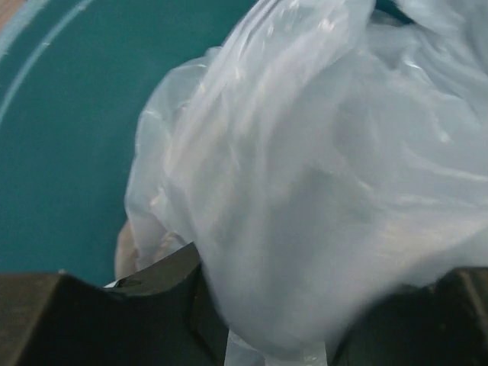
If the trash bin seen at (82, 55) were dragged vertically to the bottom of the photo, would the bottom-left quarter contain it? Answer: Yes
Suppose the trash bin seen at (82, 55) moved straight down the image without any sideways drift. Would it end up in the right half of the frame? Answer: No
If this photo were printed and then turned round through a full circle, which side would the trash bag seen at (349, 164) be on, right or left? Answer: Right
